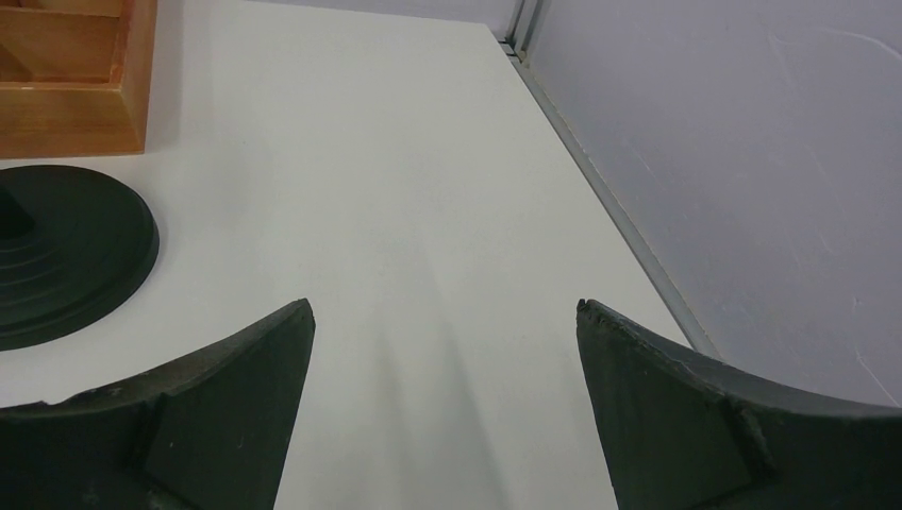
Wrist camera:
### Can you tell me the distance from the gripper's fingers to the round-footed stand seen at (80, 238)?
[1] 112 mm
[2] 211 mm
2

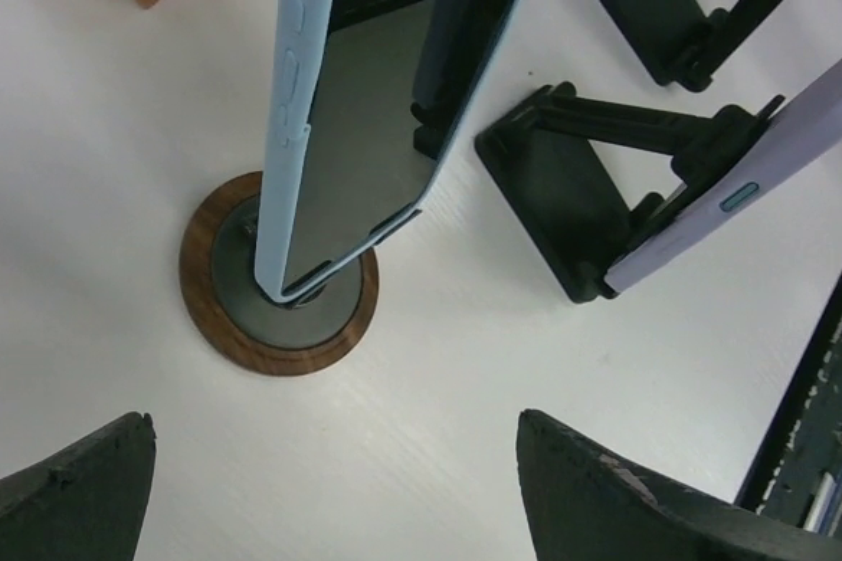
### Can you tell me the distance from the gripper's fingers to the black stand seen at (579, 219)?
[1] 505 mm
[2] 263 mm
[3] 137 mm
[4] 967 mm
2

